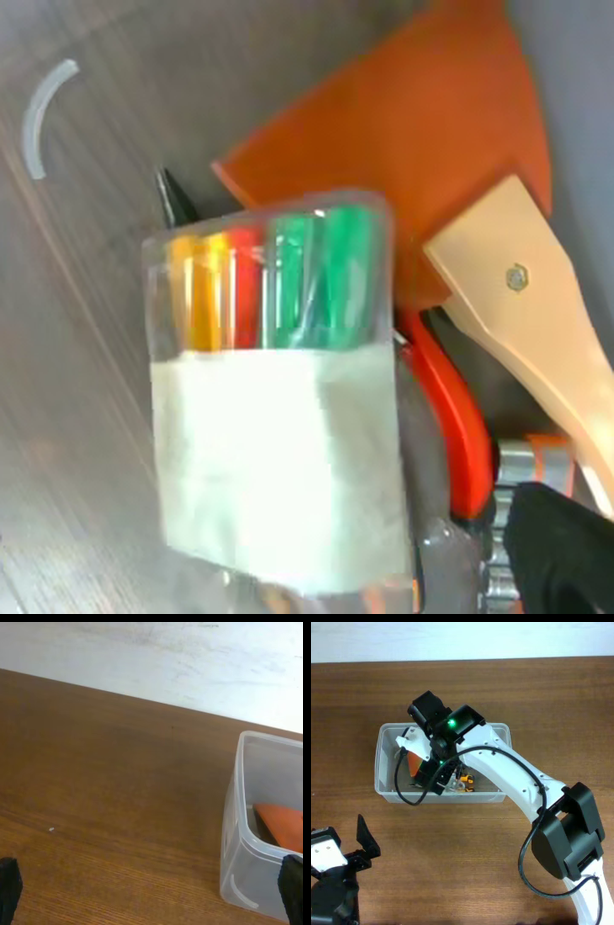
Gripper needs to go left or right to reach the wooden handle at pixel (x=553, y=343)?
[1] right [2] left
Answer: [1]
Looking down the gripper's axis, how far ahead of the tips is the wooden handle at pixel (x=553, y=343)?
[1] 8 centimetres [2] 4 centimetres
Answer: [1]
